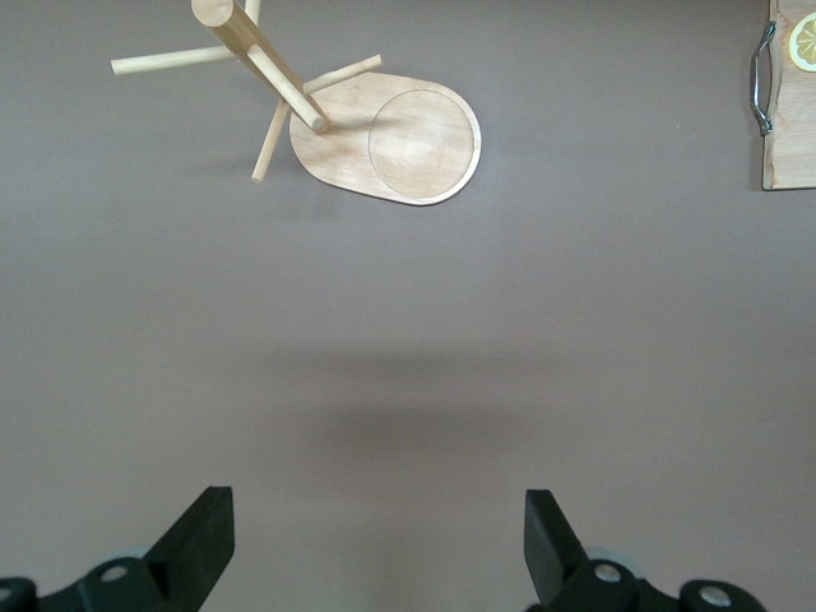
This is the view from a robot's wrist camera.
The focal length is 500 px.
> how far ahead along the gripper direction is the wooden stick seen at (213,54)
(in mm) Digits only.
192
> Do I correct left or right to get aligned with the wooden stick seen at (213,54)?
left
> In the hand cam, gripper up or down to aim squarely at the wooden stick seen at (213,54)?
up
